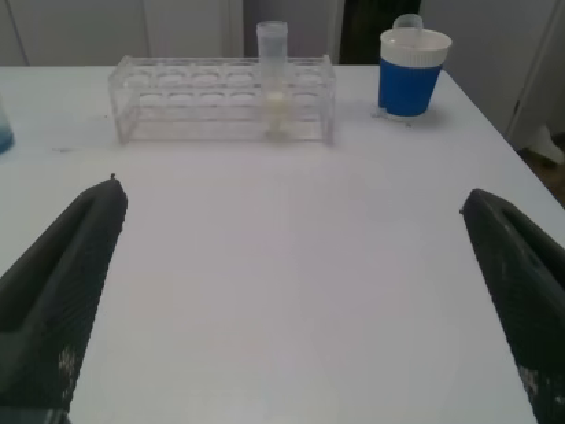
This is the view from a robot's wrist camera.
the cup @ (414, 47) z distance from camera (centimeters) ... 50.1
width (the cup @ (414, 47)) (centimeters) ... 6.8
